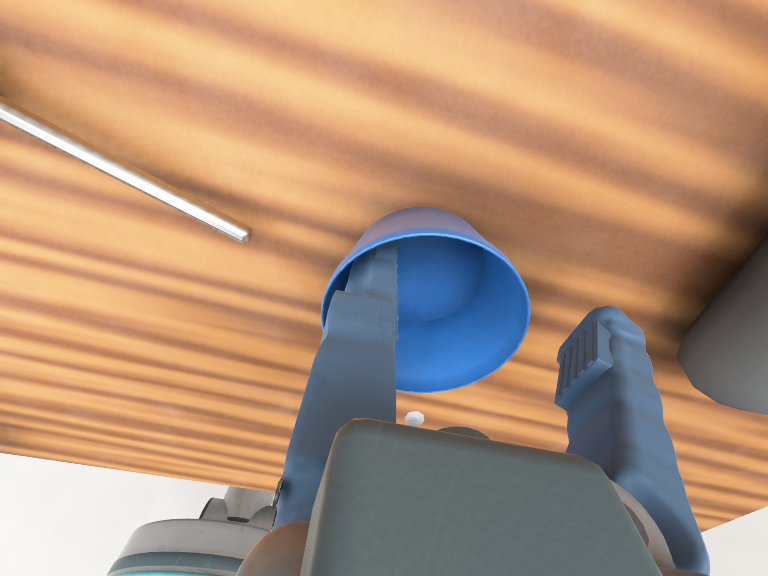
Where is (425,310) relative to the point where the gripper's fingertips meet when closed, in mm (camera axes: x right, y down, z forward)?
(22, 25, 33)

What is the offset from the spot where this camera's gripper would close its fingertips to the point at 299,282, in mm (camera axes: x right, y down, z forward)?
(-53, 8, 29)

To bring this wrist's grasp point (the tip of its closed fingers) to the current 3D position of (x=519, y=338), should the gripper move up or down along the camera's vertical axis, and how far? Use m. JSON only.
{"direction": "down", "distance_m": 0.033}

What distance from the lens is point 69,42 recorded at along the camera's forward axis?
11.8 centimetres

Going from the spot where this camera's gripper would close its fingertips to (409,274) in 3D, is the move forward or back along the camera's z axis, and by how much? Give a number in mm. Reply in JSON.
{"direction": "forward", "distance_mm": 19}

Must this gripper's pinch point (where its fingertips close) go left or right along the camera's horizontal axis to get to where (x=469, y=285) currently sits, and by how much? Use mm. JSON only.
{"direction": "right", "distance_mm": 46}

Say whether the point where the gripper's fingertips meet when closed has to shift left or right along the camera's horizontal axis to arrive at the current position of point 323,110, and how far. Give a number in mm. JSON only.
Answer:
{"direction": "left", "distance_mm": 29}

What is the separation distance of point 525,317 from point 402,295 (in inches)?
2.82

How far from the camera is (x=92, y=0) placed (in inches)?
4.34

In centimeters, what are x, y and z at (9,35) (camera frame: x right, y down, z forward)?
(-14.5, -9.8, 11.7)

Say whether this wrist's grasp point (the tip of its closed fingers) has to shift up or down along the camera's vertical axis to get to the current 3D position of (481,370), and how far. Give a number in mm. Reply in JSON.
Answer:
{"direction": "down", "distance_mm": 52}

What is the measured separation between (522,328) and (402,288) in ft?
0.226

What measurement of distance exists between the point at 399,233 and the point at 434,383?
0.087 metres

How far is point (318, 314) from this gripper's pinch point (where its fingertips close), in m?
0.068

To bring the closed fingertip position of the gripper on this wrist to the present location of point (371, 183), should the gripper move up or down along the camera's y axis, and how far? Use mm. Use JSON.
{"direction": "up", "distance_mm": 39}

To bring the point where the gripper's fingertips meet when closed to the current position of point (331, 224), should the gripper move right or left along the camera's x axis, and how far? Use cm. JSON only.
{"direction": "left", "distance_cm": 3.0}

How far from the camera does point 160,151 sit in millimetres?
140

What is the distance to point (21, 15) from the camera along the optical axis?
113 mm

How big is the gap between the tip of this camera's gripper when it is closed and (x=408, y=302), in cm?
3.8

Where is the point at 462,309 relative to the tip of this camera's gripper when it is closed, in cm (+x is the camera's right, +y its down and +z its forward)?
(4.4, 2.4, 2.9)
